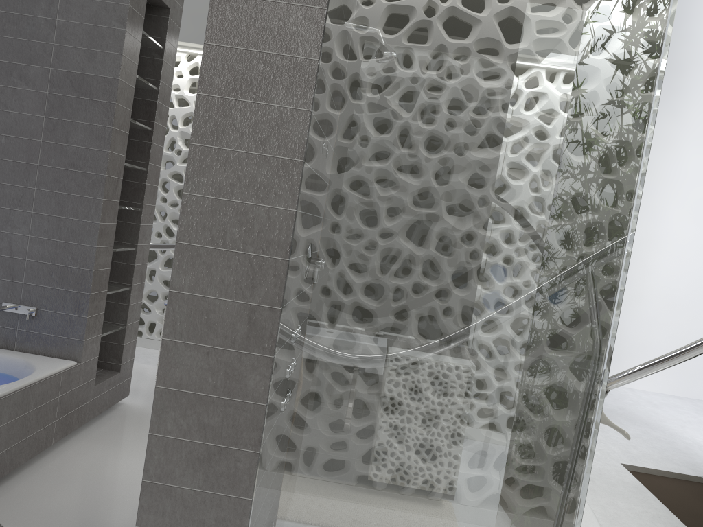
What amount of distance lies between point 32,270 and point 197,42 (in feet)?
10.8

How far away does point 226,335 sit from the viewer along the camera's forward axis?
64.9 inches

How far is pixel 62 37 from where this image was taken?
3.34 meters

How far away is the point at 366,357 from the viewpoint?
164 centimetres

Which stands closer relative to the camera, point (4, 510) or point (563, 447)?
point (563, 447)

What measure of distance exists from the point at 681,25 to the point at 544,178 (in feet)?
27.1

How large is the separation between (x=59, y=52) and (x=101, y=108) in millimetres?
385

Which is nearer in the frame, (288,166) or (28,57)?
(288,166)

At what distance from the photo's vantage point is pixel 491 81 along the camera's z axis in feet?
5.20

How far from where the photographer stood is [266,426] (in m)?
1.66

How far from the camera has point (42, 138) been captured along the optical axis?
3.37 meters

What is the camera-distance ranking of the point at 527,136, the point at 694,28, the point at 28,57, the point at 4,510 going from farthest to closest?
the point at 694,28 → the point at 28,57 → the point at 4,510 → the point at 527,136

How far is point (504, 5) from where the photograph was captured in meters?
1.57

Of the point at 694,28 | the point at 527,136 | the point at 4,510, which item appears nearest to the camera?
the point at 527,136

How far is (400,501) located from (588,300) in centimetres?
74

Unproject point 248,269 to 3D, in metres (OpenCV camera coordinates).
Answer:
(-0.28, 0.02, 1.64)

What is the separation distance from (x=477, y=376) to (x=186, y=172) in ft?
3.12

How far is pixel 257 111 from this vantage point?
5.30 ft

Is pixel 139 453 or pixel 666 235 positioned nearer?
pixel 139 453

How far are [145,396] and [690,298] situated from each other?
7344 millimetres

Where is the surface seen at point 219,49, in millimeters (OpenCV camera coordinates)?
(-350, -568, 1611)

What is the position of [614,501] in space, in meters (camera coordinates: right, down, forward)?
(1.83, 1.66, 4.24)

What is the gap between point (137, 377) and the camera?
485cm
